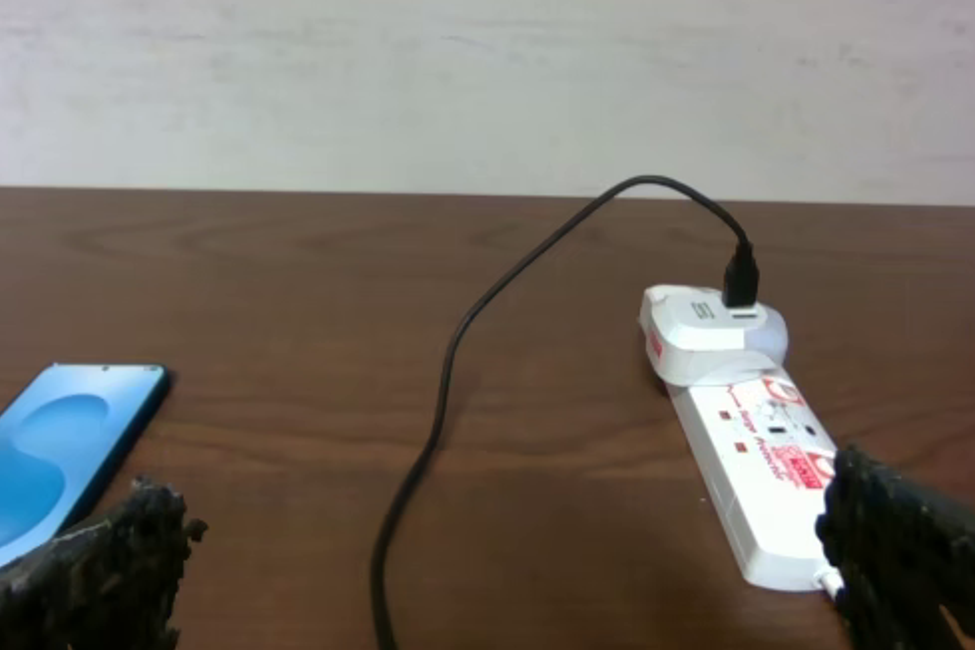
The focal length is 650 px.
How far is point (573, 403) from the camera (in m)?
0.36
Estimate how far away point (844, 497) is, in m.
0.09
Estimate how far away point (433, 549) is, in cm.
28.0
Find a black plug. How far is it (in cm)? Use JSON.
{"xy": [740, 270], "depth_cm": 33.3}
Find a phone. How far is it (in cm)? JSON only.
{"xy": [22, 485], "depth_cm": 29.3}
